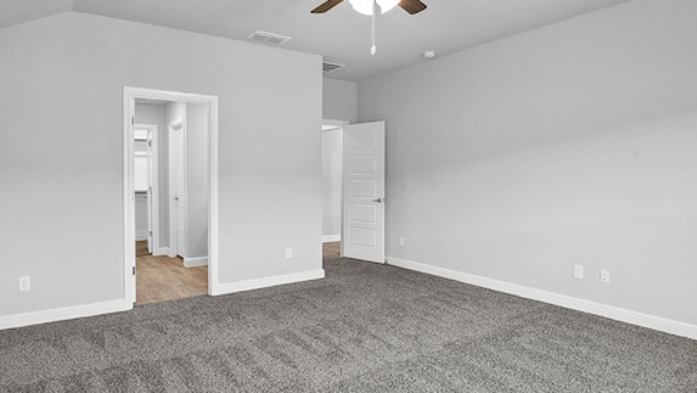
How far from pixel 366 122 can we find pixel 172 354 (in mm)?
4323

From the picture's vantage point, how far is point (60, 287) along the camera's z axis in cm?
382

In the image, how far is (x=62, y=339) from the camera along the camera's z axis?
11.0 ft

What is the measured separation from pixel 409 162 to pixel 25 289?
14.4 ft

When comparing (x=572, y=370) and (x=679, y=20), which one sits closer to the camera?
(x=572, y=370)

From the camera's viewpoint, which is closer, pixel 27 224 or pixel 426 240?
pixel 27 224

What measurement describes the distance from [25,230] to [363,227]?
4.06 meters

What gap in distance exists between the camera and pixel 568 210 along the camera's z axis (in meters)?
4.27

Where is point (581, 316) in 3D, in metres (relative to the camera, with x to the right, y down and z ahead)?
(2.09, 1.07, 4.02)

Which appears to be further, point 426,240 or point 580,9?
point 426,240

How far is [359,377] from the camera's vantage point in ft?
9.15

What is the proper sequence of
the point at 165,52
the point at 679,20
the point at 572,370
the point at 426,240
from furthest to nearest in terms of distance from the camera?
the point at 426,240 > the point at 165,52 > the point at 679,20 > the point at 572,370

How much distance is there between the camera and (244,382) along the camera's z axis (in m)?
2.72

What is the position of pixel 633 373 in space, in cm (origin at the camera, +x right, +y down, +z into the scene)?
(183, 113, 291)

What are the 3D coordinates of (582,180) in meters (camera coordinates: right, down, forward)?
(2.20, -0.16, 4.14)

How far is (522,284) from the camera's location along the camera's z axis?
15.4 ft

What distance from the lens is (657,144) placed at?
3.65 metres

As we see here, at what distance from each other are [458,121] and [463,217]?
45.6 inches

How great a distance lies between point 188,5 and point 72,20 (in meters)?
1.09

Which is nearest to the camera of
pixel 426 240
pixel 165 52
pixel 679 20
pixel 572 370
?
pixel 572 370

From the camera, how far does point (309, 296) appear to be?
15.1 ft

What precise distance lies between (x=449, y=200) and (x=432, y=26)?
83.3 inches

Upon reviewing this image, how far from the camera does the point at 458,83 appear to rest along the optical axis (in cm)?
523
